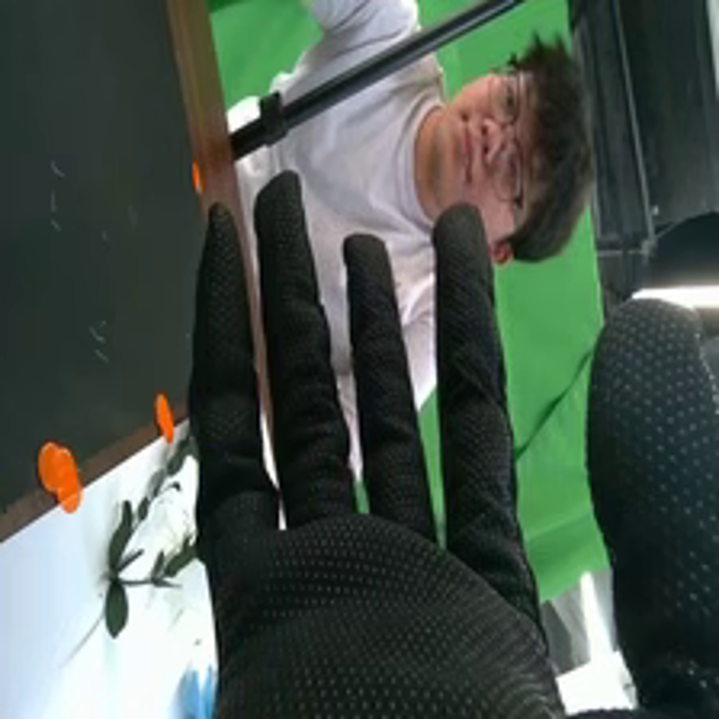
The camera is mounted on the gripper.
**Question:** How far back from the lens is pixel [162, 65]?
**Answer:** 33.3 cm.

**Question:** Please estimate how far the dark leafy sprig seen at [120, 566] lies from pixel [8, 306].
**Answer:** 8.9 cm.

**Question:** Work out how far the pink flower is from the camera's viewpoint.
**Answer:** Not in this picture.

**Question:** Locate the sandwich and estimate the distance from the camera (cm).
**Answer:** Not found.

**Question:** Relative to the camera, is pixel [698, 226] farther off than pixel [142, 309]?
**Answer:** Yep.

